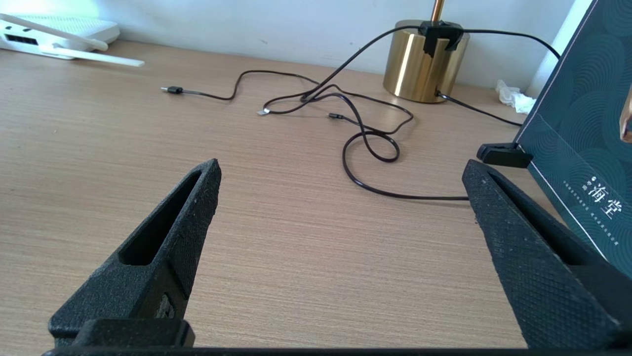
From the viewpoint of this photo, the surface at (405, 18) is 53.8 cm away.
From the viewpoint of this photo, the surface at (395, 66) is 49.8 cm away.
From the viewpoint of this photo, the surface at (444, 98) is 49.8 cm away.
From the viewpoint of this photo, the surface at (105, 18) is 58.7 cm away.
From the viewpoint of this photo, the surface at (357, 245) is 27.0 cm away.
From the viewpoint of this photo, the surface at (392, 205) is 31.4 cm away.
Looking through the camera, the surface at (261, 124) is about 41.3 cm away.
